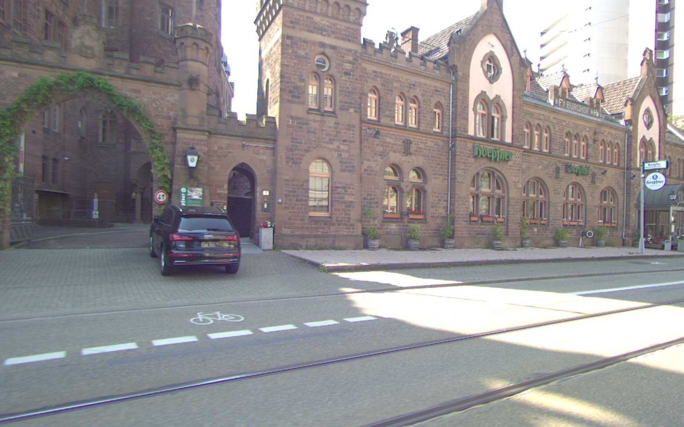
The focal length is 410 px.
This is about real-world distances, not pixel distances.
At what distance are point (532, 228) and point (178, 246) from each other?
20668mm

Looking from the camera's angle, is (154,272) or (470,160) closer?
(154,272)

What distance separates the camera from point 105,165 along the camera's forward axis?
27.2m

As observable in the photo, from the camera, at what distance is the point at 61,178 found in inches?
956

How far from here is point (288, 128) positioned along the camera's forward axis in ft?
51.5

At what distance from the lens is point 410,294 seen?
880cm

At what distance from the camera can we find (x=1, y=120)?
12.2 m

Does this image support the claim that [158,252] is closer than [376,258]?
Yes

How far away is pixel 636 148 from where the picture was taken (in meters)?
30.0

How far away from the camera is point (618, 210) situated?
29198 millimetres

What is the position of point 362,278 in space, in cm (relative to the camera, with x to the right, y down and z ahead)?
(54, 163, 1068)

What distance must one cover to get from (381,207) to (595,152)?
17.7 m

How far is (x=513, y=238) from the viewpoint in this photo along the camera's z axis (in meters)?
22.2

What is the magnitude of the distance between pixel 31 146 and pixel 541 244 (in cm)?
2792

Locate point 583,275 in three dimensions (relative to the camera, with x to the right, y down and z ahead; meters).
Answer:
(7.91, 1.95, 13.55)

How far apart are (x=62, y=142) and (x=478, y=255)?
79.2ft

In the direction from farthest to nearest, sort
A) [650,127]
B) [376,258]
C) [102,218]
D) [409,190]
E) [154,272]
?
[650,127] > [102,218] > [409,190] > [376,258] > [154,272]

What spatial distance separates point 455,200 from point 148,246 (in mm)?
13747

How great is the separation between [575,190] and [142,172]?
27.8 meters

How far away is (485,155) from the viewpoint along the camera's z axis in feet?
69.1

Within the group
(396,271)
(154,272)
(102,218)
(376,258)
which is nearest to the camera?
(154,272)

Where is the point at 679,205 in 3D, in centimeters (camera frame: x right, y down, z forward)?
(2330, -49, 2886)

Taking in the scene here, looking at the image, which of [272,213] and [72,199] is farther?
[72,199]
